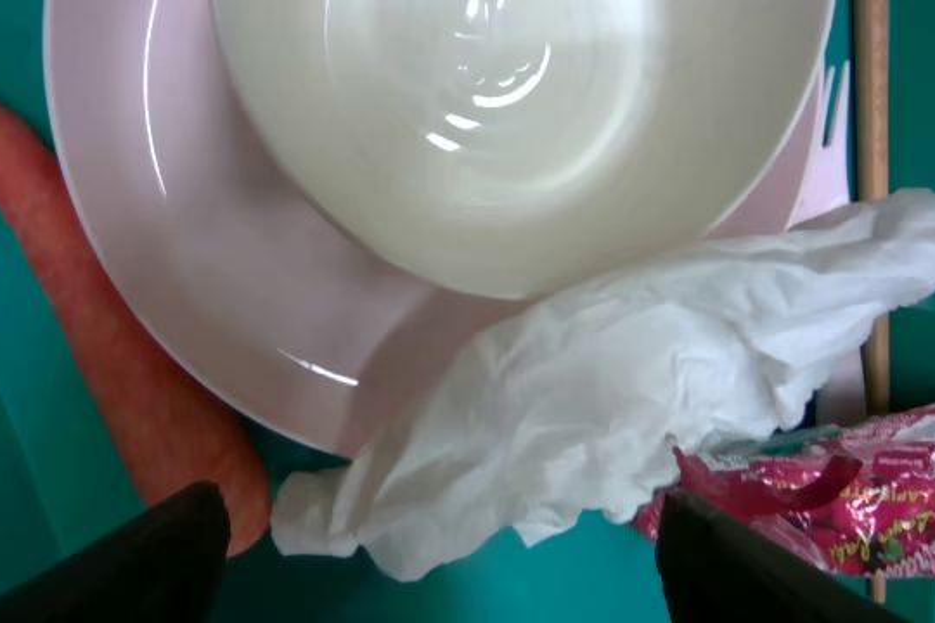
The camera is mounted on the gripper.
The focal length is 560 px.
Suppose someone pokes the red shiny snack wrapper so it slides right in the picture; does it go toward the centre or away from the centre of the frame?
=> Away from the centre
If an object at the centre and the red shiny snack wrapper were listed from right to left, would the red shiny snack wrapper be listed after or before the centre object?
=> Before
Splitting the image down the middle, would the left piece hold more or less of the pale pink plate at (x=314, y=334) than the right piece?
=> More
